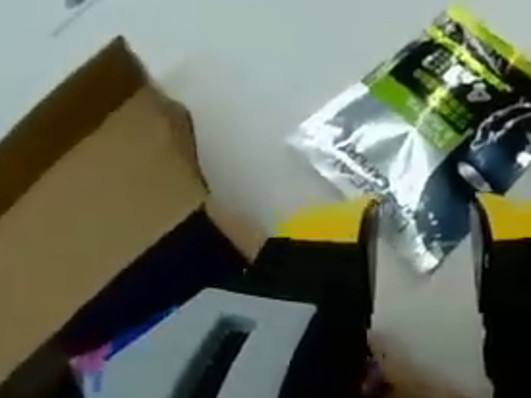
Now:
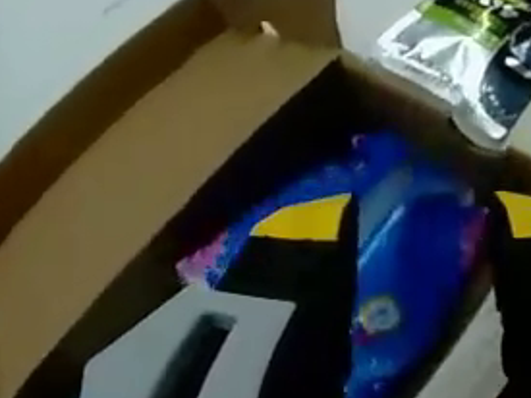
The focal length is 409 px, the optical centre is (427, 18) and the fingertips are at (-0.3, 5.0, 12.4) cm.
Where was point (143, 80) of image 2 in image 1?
[77, 126]
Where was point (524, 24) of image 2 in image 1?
[496, 113]
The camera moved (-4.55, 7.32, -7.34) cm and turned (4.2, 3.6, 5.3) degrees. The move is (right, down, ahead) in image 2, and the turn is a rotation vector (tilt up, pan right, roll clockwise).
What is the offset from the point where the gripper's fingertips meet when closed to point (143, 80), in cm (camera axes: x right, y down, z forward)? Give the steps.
Same point in image 1: (77, 126)
Lens distortion: too large to triangulate
Estimated depth ≈ 23.6 cm
Right of the camera ≈ -20.1 cm
Down from the camera ≈ 4.4 cm
From the fingertips = (right, down, depth) − fingertips = (-20.1, 4.4, 23.6) − (-0.3, 5.0, 12.4) = (-19.8, -0.6, 11.2) cm
Would the fingertips close on that exact spot? no
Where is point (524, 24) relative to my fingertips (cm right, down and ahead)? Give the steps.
Same point in image 1: (496, 113)
Lens distortion: small
With the camera's turn undone = (496, 113) rotated by (-4.2, -3.6, -5.3) degrees = (481, 138)
Parallax in y = 138 − 24 = 114 px
Pixels from centre = 138 − 18 = 120 px
Depth = (focal length × move down − pixels from centre × move ahead) ÷ parallax = (409 × 7.32 − 120 × (-7.34)) ÷ 114 = (2993.88 − (-880.8)) ÷ 114 = 3874.68 ÷ 114 = 34.0 cm
Right of the camera ≈ 8.2 cm
Down from the camera ≈ 0.5 cm
From the fingertips = (right, down, depth) − fingertips = (8.2, 0.5, 34.0) − (-0.3, 5.0, 12.4) = (8.5, -4.5, 21.6) cm
Would the fingertips close on that exact spot? no
